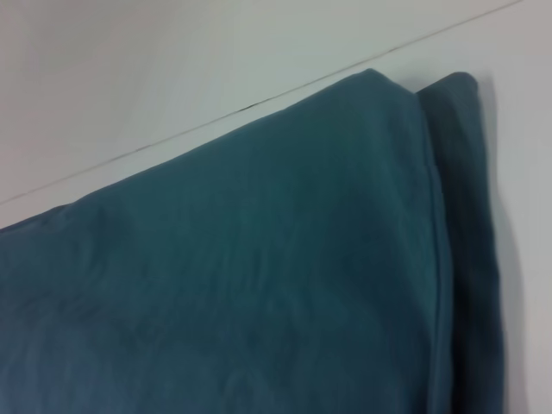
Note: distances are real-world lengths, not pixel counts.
### Let me check the distance from the spot at (x=256, y=143) to the spot at (x=355, y=283).
5.3 inches.

### What depth does the camera see the spot at (x=283, y=259) at?
11.6 inches.

### distance camera the spot at (x=134, y=292)
13.9 inches.

### Which of the spot at (x=240, y=39) and the spot at (x=131, y=312) is at the front, depth-wise?
The spot at (x=131, y=312).

### Which of the spot at (x=88, y=70) or the spot at (x=256, y=143) is the shorter distance from the camera?
The spot at (x=256, y=143).

### Need depth of the spot at (x=355, y=283) from the camera.
10.2 inches.

